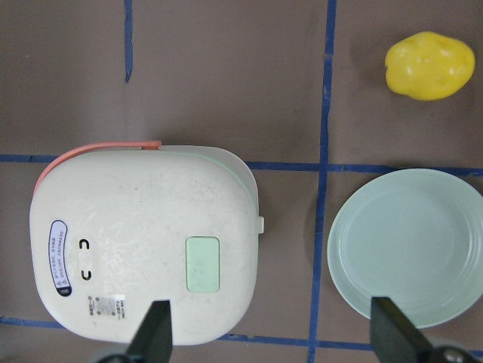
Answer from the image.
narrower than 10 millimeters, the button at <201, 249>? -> Nope
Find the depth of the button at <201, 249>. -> 27 centimeters from the camera.
